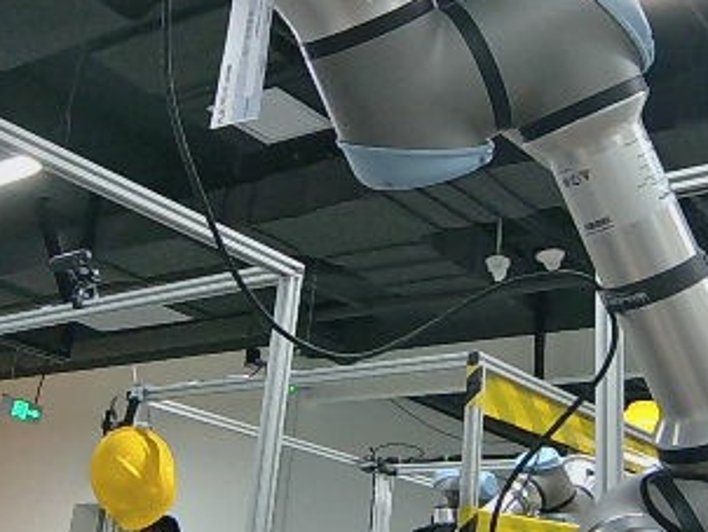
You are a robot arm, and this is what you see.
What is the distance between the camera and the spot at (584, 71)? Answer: 0.827 metres
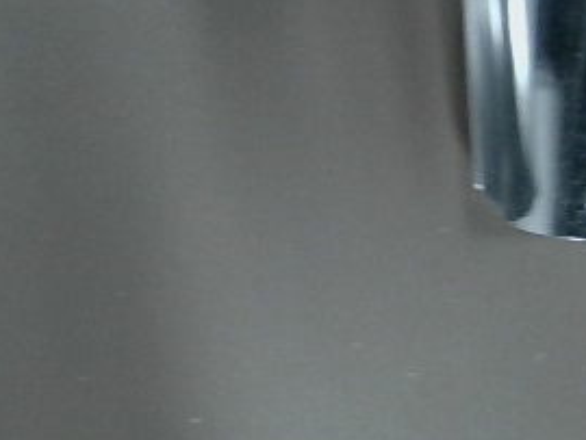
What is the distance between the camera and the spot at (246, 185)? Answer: 0.299 metres
